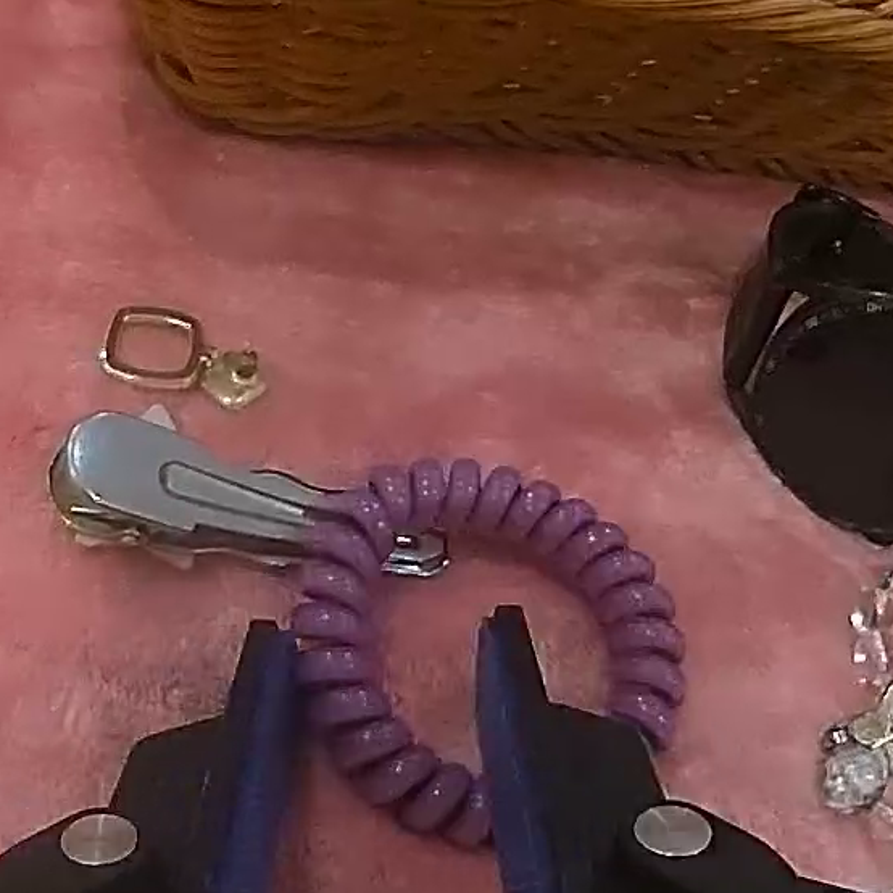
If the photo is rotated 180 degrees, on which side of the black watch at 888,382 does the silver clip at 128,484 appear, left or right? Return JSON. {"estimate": "right"}
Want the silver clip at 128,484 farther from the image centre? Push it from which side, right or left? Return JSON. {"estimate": "right"}
